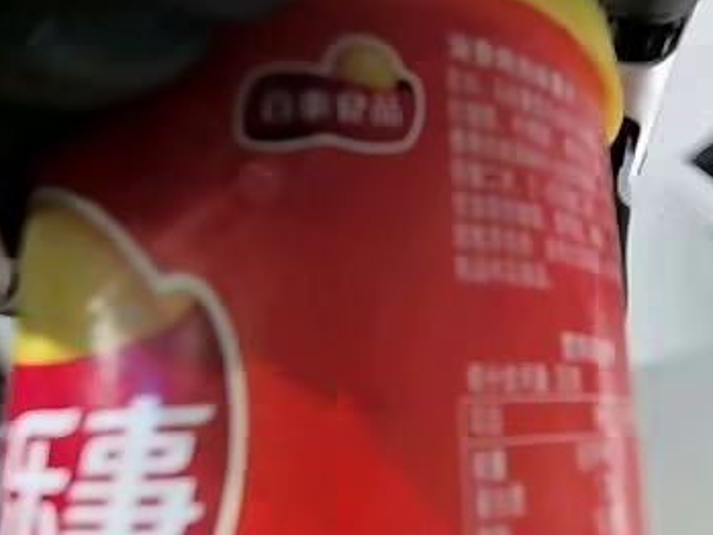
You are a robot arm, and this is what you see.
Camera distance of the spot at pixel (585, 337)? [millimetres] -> 69 mm
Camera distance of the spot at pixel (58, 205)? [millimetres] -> 66 mm
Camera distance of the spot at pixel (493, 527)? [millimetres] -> 55 mm
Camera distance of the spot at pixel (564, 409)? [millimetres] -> 61 mm
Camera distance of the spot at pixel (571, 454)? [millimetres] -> 60 mm
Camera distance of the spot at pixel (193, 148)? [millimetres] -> 62 mm
